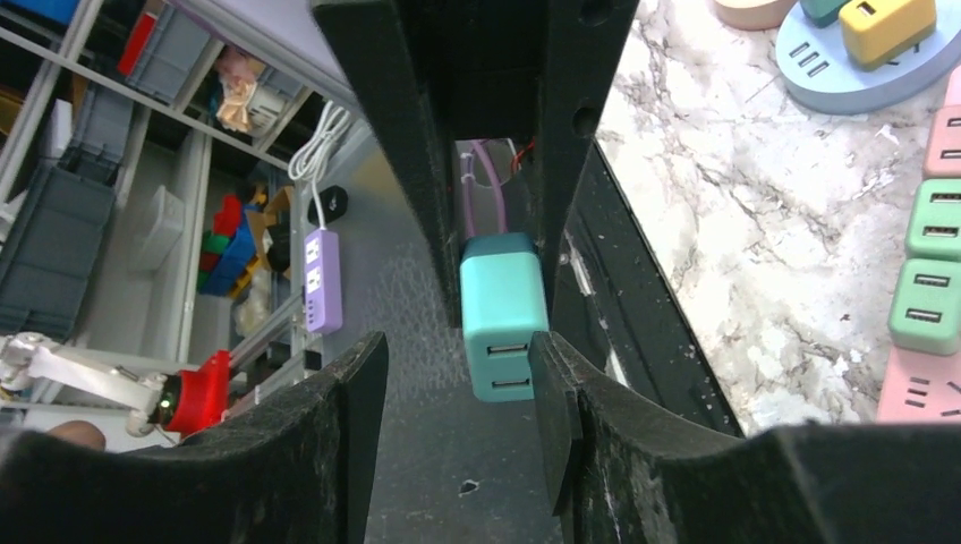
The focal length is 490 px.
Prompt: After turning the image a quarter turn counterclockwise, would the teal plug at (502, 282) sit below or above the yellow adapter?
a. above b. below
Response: b. below

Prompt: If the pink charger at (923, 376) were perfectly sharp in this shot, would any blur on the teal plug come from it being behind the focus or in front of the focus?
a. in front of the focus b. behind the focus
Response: a. in front of the focus

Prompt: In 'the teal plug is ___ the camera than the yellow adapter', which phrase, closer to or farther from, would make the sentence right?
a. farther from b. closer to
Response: b. closer to

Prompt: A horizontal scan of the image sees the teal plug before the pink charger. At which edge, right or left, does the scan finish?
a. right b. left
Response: a. right

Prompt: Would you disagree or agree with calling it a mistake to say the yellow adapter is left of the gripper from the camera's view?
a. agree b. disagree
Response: a. agree

